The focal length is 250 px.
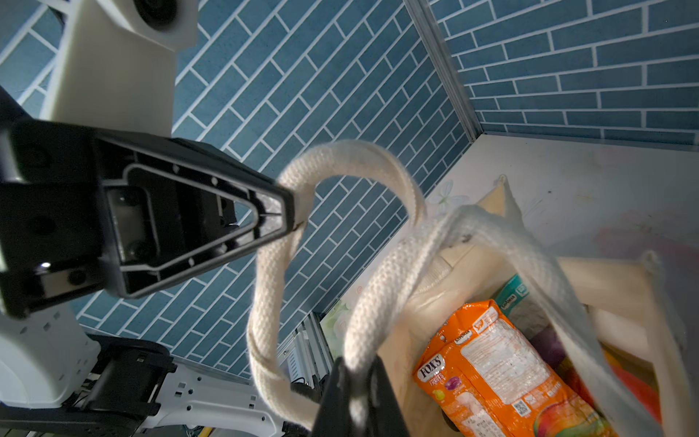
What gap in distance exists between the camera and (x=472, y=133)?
74.6 cm

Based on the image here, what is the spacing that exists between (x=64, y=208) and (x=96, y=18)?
6.5 centimetres

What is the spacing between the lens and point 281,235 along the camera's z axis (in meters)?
0.092

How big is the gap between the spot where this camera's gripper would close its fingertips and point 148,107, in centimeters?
14.2

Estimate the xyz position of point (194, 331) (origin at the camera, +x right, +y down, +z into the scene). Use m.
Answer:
(-0.418, 0.249, 0.640)

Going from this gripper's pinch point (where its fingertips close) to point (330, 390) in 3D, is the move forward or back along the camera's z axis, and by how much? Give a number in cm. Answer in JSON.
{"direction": "back", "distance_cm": 1.9}

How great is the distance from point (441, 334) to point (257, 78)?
54.9 centimetres

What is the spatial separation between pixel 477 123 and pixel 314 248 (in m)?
0.591

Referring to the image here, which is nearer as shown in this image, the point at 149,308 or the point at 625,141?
the point at 625,141

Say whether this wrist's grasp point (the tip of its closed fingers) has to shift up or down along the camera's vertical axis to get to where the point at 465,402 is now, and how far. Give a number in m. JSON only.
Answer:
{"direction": "down", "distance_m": 0.122}

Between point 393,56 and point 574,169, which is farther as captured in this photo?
point 393,56

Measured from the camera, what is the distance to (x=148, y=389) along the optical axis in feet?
1.011

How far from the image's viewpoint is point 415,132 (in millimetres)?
695

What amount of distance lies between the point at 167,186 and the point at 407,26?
0.690 metres

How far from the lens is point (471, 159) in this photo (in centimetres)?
68.8

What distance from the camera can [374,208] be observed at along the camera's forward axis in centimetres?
72.5

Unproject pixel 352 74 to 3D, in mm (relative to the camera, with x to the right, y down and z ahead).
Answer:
(-6, -341, 581)

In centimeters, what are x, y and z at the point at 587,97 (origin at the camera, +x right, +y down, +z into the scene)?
(43.8, -23.4, 46.7)

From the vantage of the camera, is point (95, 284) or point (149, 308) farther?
point (149, 308)

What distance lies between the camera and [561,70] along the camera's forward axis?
46.5 centimetres

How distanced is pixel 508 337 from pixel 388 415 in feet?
0.784

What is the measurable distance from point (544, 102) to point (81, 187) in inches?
28.45

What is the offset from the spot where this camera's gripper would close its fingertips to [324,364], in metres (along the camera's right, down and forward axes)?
(-0.075, 0.266, 0.520)

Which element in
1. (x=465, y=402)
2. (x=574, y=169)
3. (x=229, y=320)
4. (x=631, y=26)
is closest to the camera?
(x=465, y=402)

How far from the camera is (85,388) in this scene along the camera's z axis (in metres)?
0.283

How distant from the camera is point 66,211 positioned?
0.282ft

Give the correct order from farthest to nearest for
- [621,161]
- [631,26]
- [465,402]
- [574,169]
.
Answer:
[574,169] > [621,161] > [631,26] > [465,402]
